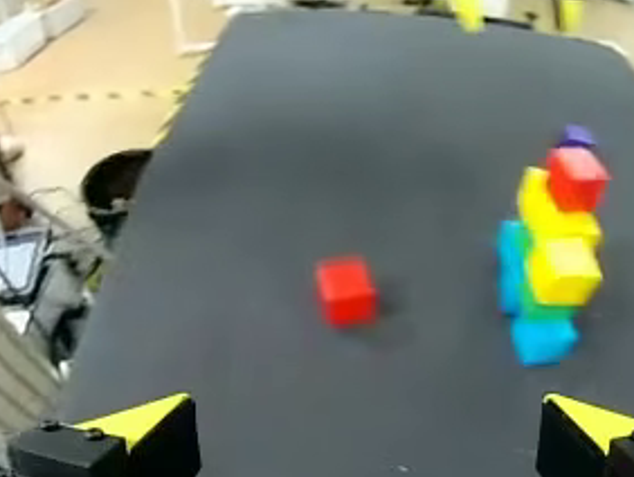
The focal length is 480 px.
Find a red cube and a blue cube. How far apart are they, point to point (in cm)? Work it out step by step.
Red cube: at (342, 280), depth ≈ 31.4 cm
Blue cube: at (542, 340), depth ≈ 29.6 cm
Offset across the image ≈ 13.8 cm
Depth offset = 31.4 - 29.6 = 1.8 cm
Distance = √(offset across the image² + depth offset²) = √(13.8² + 1.8²) = 13.9 cm
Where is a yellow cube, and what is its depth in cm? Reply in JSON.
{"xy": [563, 273], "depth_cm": 25.8}
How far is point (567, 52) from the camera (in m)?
0.70
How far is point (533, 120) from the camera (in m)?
0.54
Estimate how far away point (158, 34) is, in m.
2.32
